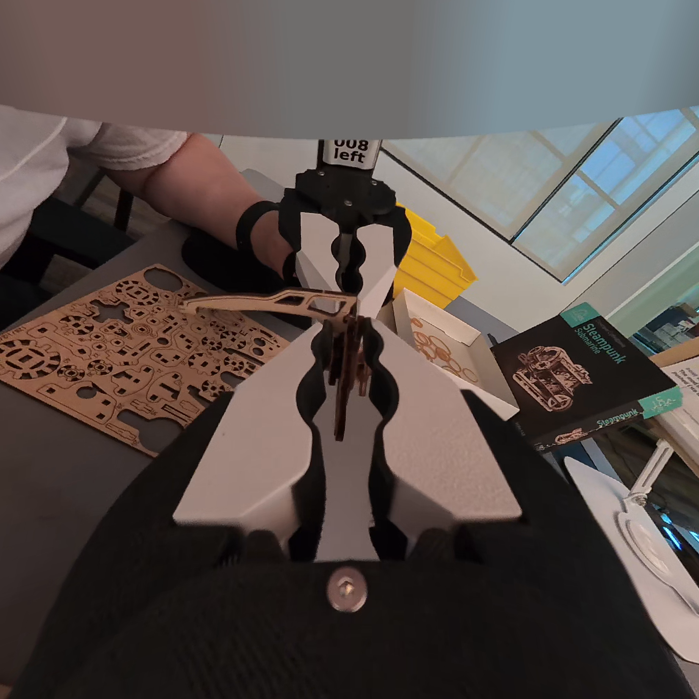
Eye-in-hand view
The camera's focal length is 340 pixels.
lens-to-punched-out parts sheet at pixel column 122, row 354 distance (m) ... 0.232
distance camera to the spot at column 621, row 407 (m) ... 0.383
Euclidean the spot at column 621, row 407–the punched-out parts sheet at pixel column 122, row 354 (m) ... 0.489
